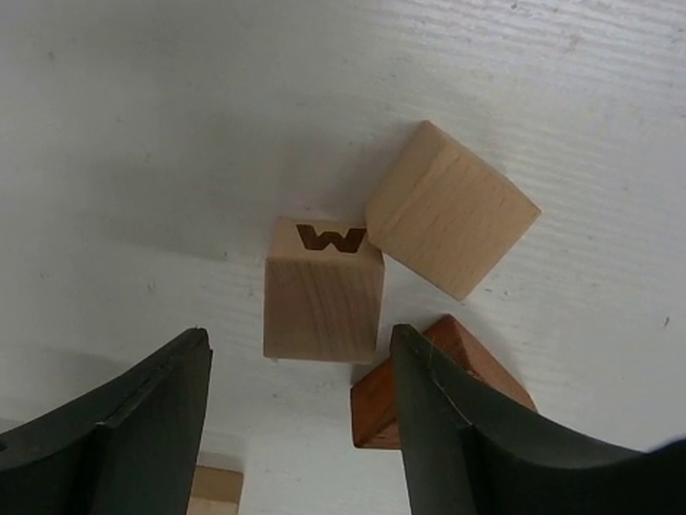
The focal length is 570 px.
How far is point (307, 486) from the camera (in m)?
0.210
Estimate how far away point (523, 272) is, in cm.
17.3
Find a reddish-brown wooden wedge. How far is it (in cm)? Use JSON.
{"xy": [369, 413], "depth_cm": 17.2}
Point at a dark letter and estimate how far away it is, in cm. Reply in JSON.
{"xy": [311, 240], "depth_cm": 15.4}
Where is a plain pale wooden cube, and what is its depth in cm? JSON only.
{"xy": [450, 210], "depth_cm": 13.5}
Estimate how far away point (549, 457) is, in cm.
6.5
